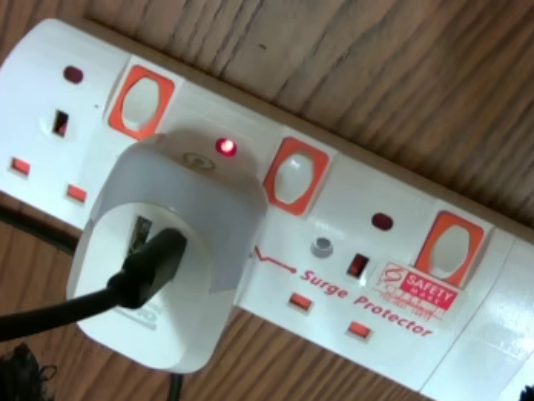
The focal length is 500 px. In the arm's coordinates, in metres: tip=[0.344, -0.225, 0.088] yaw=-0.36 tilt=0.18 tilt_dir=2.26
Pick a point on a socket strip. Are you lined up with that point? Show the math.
Socket strip: at (396, 272)
Where the gripper would land: (330, 235)
Gap right in the picture ≈ 0.021 m
Gap up in the picture ≈ -0.010 m
Picture right, in the arm's axes = (cos(yaw), sin(yaw)) = (cos(-0.36), sin(-0.36)) = (0.936, -0.352)
Picture up, in the arm's axes = (-sin(yaw), cos(yaw)) = (0.352, 0.936)
Move = gap right × picture right + gap up × picture up = 0.021 × (0.936, -0.352) + (-0.010) × (0.352, 0.936) = (0.016, -0.017) m
New position = tip + move = (0.344, -0.225) + (0.016, -0.017) = (0.360, -0.242) m
Distance to move = √(0.016² + (-0.017)²) = 0.023 m
Lined up (within 0.02 m)? 0.023 ≥ 0.02, so no
